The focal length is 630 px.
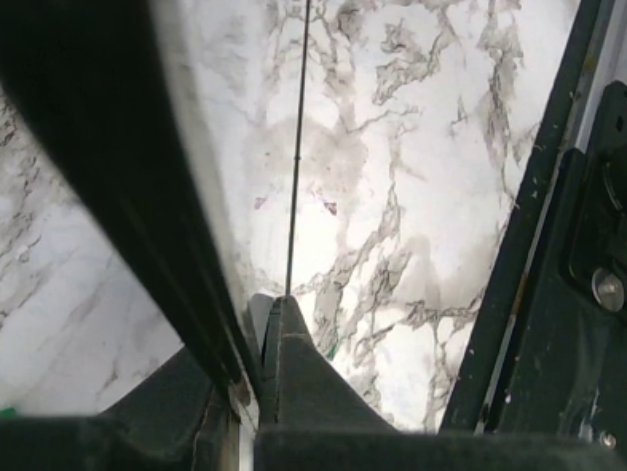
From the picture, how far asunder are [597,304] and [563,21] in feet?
0.786

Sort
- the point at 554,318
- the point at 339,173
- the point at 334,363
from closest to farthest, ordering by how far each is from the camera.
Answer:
the point at 334,363, the point at 339,173, the point at 554,318

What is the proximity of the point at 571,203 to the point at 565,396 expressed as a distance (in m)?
0.135

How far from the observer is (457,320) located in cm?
35.6

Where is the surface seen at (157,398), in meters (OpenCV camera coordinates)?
(-0.021, 0.022, 0.083)

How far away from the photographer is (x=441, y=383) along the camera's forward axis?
33.7 centimetres

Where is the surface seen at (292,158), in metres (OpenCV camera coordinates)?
(-0.011, -0.041, 0.333)

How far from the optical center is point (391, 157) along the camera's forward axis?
369 millimetres

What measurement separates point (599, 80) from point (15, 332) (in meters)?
0.467

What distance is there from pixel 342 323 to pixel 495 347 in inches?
4.29

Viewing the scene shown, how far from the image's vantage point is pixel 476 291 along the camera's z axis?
0.371 metres

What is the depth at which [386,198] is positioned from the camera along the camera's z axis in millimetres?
357

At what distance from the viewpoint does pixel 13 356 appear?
23.6 cm

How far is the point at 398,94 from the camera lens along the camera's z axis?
0.388m

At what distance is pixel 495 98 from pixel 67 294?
314mm

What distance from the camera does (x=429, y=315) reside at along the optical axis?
1.139 ft

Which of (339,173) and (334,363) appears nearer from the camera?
(334,363)

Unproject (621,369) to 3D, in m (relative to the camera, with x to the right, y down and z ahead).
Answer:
(0.198, 0.086, 0.409)

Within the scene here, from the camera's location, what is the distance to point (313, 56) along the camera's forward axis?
36.2cm

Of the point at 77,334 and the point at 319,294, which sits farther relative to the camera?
the point at 319,294

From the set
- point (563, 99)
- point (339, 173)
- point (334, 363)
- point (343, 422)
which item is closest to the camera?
point (343, 422)

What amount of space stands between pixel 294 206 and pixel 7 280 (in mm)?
142
